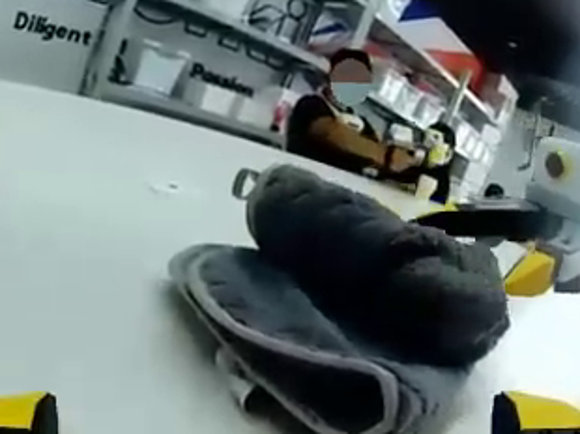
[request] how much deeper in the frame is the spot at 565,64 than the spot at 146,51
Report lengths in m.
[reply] 1.63 m
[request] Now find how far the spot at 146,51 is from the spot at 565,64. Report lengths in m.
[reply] 4.47 m
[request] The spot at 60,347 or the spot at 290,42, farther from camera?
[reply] The spot at 290,42
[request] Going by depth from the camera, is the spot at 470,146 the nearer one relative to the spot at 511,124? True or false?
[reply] True
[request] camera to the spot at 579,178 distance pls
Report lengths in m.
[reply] 0.28 m
